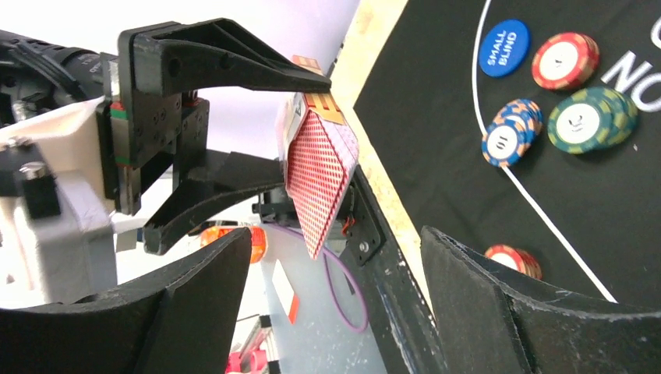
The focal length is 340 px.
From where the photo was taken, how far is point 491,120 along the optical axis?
1.032 feet

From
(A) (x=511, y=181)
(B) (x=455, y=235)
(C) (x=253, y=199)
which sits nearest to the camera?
(A) (x=511, y=181)

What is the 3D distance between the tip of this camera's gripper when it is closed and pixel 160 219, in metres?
0.10

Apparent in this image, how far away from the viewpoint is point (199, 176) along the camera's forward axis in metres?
0.22

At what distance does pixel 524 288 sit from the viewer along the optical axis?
3.15 inches

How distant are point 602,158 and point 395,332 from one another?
0.29 metres

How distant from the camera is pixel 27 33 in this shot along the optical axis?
0.49 metres

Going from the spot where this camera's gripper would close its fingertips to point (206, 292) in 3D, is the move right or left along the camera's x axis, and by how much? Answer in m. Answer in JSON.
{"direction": "left", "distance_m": 0.036}

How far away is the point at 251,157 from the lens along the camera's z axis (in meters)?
0.26

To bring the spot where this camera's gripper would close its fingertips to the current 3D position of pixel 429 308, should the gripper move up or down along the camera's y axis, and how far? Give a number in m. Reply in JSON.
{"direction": "down", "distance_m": 0.104}

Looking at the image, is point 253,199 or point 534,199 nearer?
point 534,199

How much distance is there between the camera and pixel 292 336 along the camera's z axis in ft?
2.28

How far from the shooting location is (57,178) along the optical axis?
11.6cm

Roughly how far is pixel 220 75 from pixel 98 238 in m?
0.09

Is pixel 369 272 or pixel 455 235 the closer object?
pixel 455 235

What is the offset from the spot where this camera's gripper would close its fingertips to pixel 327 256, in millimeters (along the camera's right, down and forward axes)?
(-13, 83, 421)

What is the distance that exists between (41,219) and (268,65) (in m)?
0.14

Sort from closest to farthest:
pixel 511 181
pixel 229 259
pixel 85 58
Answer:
pixel 229 259, pixel 85 58, pixel 511 181

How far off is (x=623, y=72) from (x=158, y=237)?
0.31 meters

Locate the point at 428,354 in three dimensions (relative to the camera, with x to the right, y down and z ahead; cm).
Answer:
(10.1, 17.9, 37.0)

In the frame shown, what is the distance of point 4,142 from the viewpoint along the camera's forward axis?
11.8 cm

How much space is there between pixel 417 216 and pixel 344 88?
27.2 centimetres

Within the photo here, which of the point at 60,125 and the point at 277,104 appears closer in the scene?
the point at 60,125

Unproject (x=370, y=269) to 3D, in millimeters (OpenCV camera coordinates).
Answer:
(47, 107, 467)

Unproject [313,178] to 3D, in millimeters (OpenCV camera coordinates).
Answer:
(-13, -8, 190)

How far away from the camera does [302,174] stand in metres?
0.21

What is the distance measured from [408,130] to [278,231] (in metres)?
0.47
